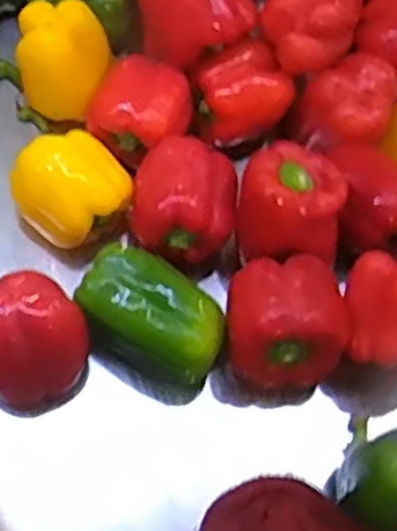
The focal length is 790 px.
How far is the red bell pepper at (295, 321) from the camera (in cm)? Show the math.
Opposite edges: (300, 254), (299, 388)
Actual size ~ 9.8 cm
Size in the image = sqrt((300 - 299)**2 + (388 - 254)**2) = 134 px
Depth = focal length * actual size / size in the image = 790 * 9.8 / 134 = 57.8 cm
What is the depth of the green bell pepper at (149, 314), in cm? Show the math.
Opposite edges: (84, 274), (220, 351)
Actual size ~ 11.5 cm
Size in the image = sqrt((220 - 84)**2 + (351 - 274)**2) = 156 px
Depth = focal length * actual size / size in the image = 790 * 11.5 / 156 = 58.2 cm
